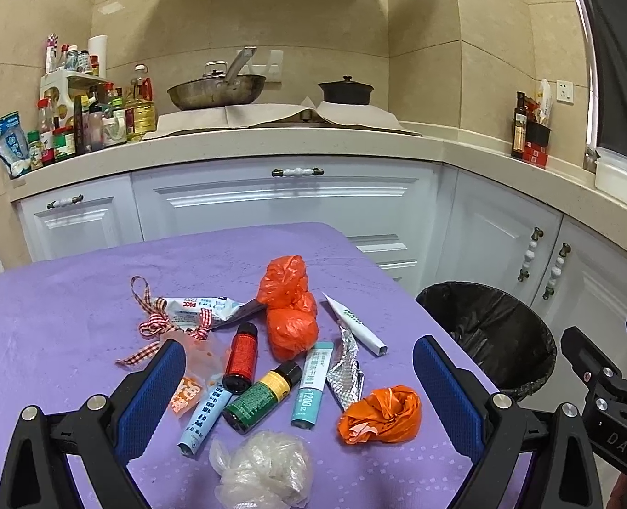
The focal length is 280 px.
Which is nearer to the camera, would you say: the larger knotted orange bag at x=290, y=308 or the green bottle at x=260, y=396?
green bottle
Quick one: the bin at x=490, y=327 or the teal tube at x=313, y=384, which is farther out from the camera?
bin
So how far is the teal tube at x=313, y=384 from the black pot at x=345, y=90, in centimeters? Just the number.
88.2
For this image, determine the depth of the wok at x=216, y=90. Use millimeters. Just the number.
653
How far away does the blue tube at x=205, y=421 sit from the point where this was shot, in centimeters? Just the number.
16.1
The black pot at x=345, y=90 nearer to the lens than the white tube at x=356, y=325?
Nope
